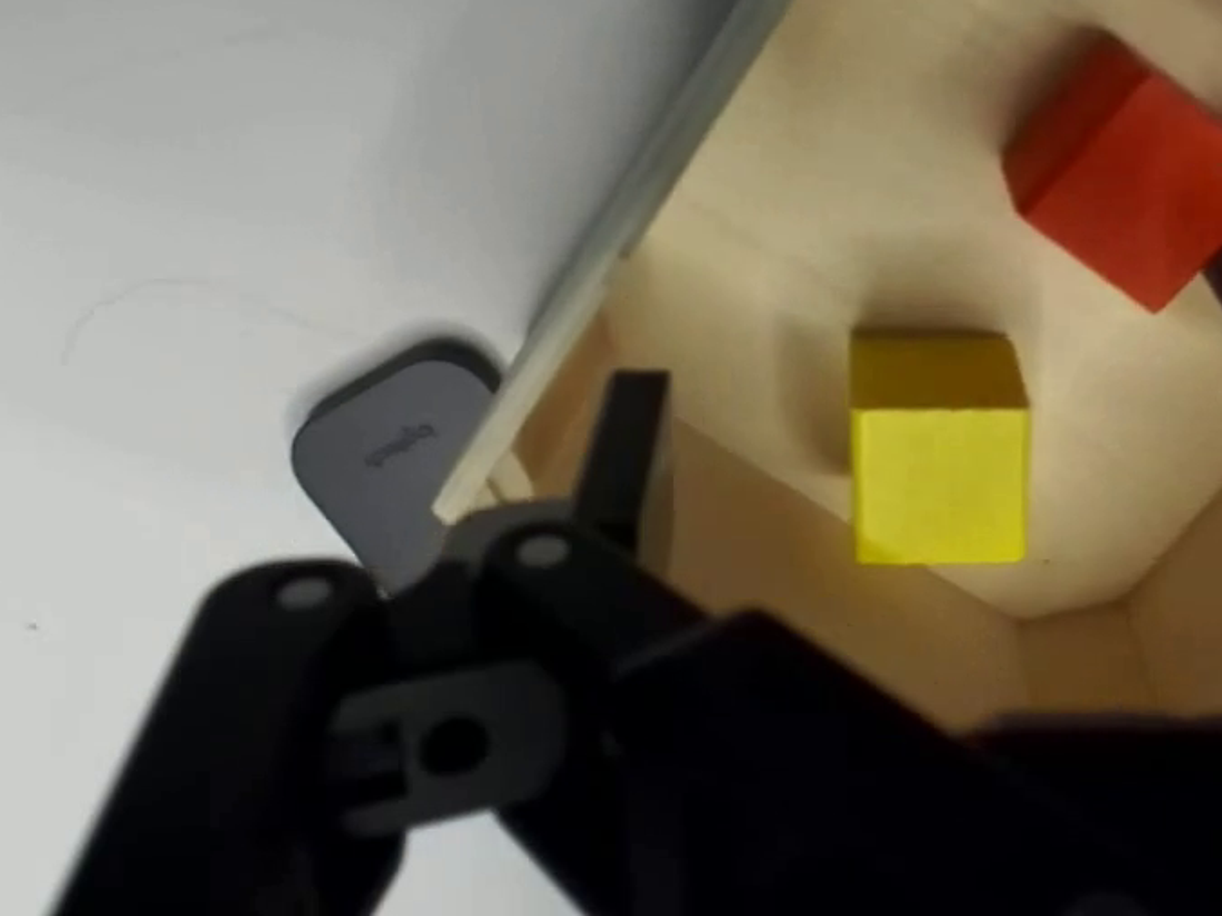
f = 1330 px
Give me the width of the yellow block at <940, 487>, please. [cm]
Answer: 3.0 cm.
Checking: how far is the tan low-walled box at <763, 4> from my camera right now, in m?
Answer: 0.188 m.
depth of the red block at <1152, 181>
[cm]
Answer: 20.5 cm.
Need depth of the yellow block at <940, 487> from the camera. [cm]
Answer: 22.3 cm.
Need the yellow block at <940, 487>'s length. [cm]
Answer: 4.3 cm.
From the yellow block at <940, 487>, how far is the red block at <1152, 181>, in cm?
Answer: 6.2 cm.
